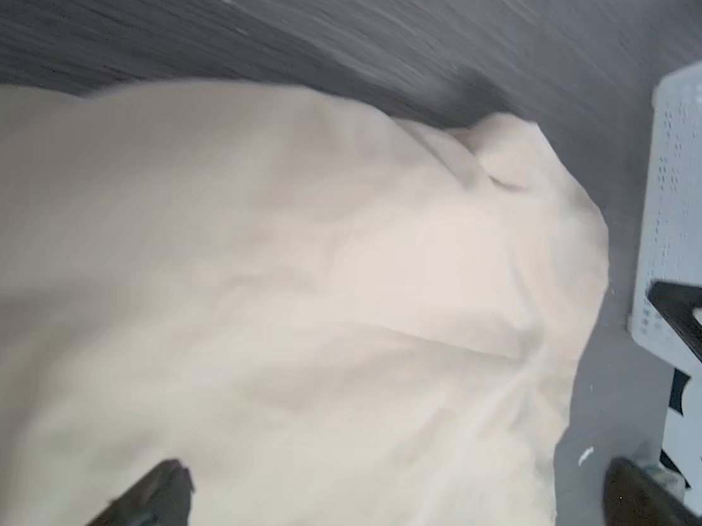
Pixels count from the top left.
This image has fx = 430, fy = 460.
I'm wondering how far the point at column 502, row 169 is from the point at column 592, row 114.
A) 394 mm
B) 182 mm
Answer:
B)
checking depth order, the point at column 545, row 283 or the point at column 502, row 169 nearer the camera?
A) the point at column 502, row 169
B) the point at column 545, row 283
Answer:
A)
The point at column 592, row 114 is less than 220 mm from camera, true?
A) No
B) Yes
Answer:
A)
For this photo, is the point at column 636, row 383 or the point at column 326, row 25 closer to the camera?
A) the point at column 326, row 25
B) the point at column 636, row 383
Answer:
A)
